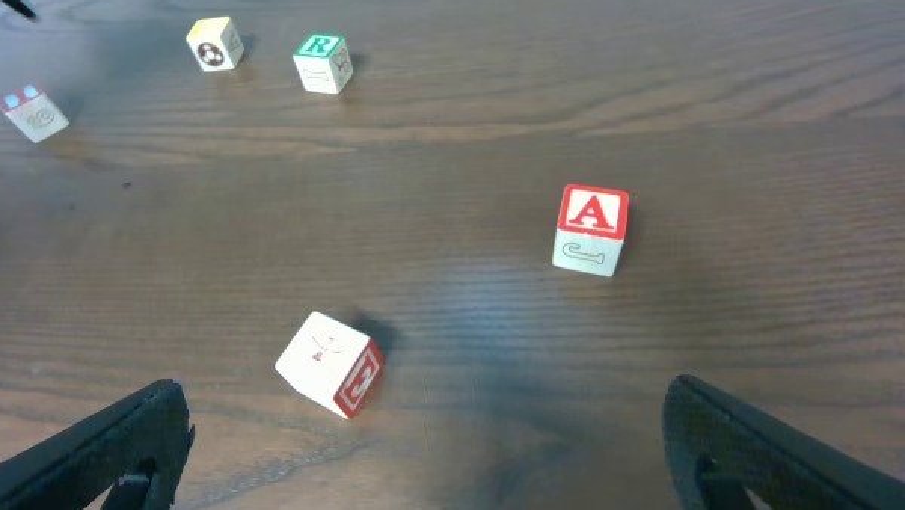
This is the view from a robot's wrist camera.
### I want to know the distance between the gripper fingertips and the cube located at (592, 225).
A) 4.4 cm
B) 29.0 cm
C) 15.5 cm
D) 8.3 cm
C) 15.5 cm

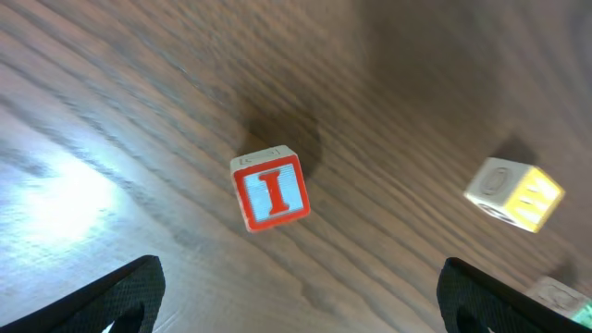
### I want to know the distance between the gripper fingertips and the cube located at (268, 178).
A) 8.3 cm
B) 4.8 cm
B) 4.8 cm

